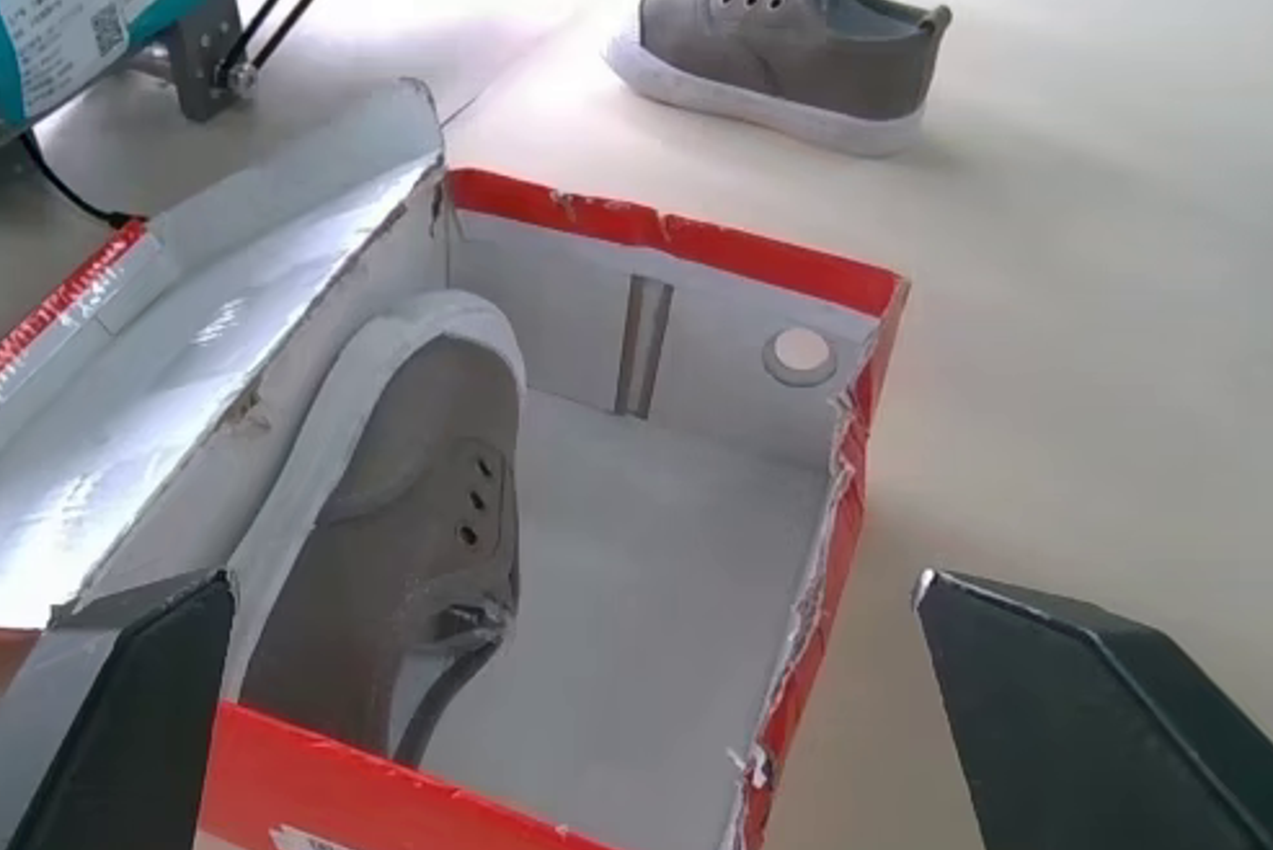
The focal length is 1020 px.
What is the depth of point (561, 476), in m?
0.352
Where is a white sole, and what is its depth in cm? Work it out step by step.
Pixel: (654, 76)
Opposite edges: (606, 43), (904, 146)
Span in pixels = √((904 − 606)² + (146 − 43)²) = 315 px
Actual span ≈ 15.7 cm
Depth = focal length × actual span ÷ span in pixels = 1020 × 15.7 ÷ 315 = 50.8 cm
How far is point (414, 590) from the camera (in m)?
0.260
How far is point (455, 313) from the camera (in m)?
0.298
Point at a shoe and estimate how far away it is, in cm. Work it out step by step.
Pixel: (796, 50)
Opposite edges: (640, 3), (929, 82)
Span in pixels = √((929 − 640)² + (82 − 3)²) = 300 px
Actual span ≈ 14.4 cm
Depth = focal length × actual span ÷ span in pixels = 1020 × 14.4 ÷ 300 = 49.0 cm
